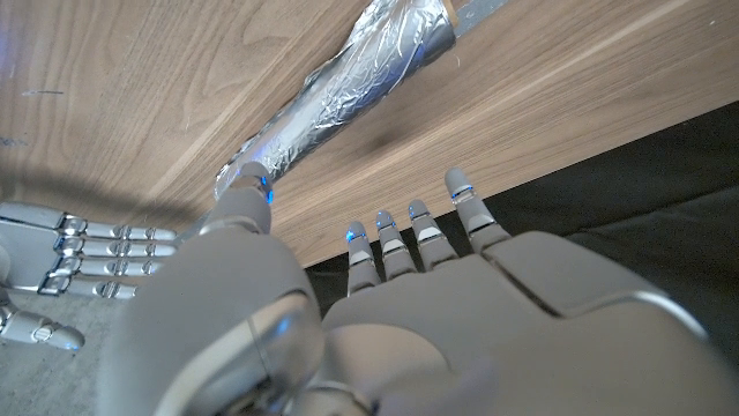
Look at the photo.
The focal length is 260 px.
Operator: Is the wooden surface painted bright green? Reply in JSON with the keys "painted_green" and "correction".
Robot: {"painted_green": false, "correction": "The wooden surface is brown with a visible grain."}
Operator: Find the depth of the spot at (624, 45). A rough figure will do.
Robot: 23 centimeters.
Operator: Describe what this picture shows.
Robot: Two grey robotic hands are near a brown wood-grain surface with a crinkled silver roll lying on it, and there is a dark area off to the right.
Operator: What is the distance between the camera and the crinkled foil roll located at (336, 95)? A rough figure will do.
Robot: 21 centimeters.
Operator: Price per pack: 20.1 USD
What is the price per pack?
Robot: 20.1 USD
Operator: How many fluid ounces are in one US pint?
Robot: 16 fluid ounces
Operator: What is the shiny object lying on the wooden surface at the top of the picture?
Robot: It is a roll of crinkled foil.
